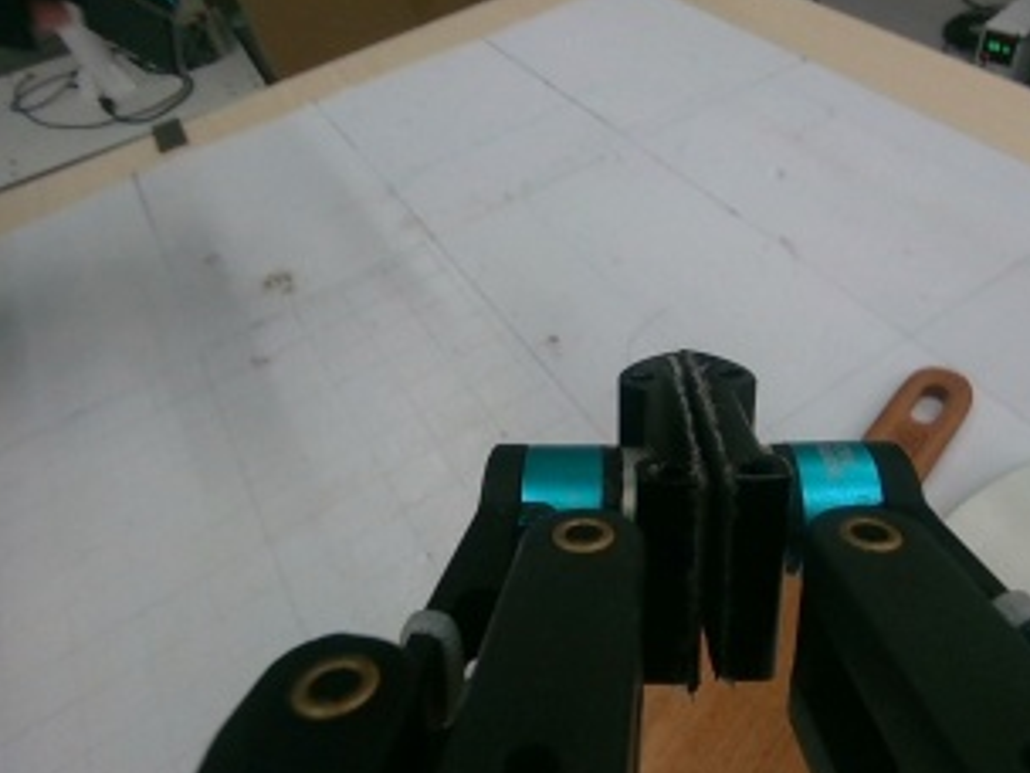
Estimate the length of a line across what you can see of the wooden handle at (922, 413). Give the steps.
Actual size ≈ 2.3 cm
Edges: (896, 395), (952, 433)
Size in the image = √((952 − 896)² + (433 − 395)²) = 68 px
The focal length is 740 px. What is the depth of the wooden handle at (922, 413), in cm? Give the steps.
Distance = focal length × actual size / size in the image = 740 × 2.3 / 68 = 25.0 cm
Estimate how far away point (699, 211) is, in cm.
36.7
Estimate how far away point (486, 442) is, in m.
0.290
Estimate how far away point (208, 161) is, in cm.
47.2
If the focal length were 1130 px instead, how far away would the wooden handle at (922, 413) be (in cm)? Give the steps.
Distance = focal length × actual size / size in the image = 1130 × 2.3 / 68 = 38.2 cm
